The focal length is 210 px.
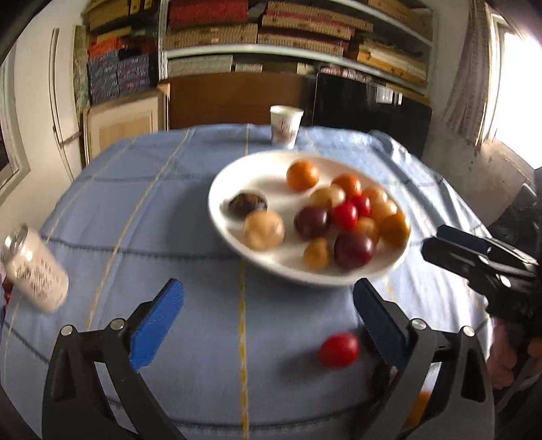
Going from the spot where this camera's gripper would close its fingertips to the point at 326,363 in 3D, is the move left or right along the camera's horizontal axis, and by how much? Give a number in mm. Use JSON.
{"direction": "right", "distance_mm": 44}

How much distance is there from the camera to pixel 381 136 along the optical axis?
1.900 ft

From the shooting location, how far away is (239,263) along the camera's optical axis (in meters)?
0.21

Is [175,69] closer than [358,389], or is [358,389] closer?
[358,389]

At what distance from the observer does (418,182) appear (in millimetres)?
396

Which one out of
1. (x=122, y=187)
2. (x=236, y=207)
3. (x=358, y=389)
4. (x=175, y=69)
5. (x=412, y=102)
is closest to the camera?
(x=358, y=389)

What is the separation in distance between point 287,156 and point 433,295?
307 millimetres

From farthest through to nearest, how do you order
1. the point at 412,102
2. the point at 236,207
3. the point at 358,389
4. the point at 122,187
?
the point at 412,102 > the point at 122,187 > the point at 236,207 > the point at 358,389

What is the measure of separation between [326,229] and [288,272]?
0.08 meters

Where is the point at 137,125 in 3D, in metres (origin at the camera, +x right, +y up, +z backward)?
(-0.782, 0.588, -0.964)

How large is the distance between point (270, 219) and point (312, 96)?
119.4cm

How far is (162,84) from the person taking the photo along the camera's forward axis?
918mm

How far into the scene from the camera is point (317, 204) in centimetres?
23.8

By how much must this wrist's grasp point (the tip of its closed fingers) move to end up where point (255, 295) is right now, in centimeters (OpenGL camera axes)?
(-1.1, -3.2, -5.6)

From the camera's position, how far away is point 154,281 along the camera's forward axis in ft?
0.60

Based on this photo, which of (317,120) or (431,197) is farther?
(317,120)

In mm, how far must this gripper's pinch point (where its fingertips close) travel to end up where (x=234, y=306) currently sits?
67

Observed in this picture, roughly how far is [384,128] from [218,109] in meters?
1.08

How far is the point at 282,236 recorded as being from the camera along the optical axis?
206mm

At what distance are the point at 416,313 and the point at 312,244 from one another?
0.15 meters

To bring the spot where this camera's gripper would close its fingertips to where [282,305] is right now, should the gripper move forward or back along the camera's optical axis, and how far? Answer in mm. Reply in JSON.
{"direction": "forward", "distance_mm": 50}

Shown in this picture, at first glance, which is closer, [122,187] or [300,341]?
[300,341]

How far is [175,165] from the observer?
14.21 inches

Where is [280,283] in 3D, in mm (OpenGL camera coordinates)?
(13, -58, -198)

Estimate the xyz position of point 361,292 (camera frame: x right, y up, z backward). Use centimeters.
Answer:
(5.1, -3.7, -10.1)

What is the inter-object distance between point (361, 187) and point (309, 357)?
0.872ft

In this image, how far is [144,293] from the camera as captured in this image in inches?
6.76
